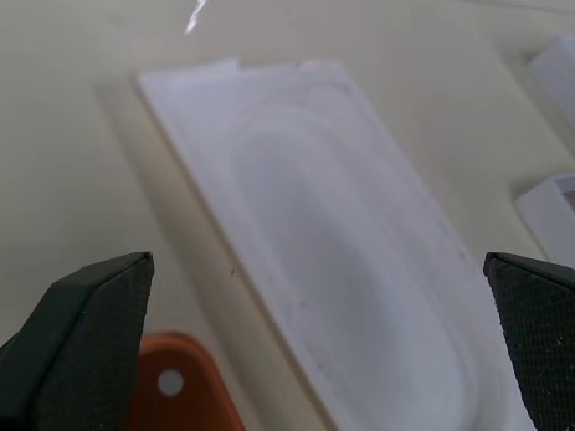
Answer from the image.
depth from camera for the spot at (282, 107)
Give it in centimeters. 20.6 cm.
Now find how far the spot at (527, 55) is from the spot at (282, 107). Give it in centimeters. 23.5 cm.
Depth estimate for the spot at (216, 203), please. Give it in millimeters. 165 mm.
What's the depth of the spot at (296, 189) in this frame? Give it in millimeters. 186 mm.
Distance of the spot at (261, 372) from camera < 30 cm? Yes.
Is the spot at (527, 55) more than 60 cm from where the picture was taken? No.
